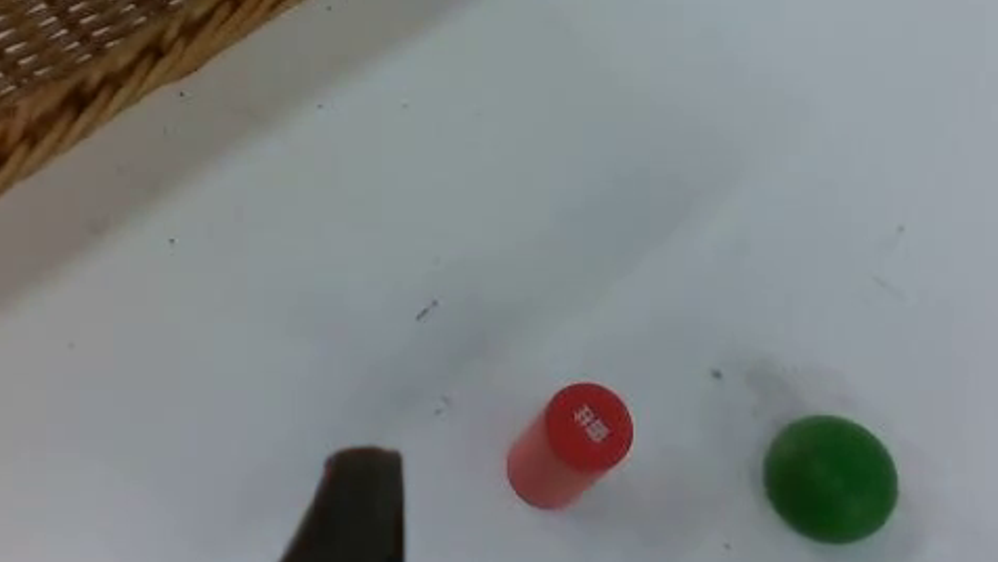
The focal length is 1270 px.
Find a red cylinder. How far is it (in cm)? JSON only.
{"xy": [579, 437], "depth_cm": 40.1}
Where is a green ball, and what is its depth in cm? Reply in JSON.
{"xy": [831, 479], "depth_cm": 42.9}
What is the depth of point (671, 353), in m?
0.48
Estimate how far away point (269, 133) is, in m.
0.50
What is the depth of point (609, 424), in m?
0.40
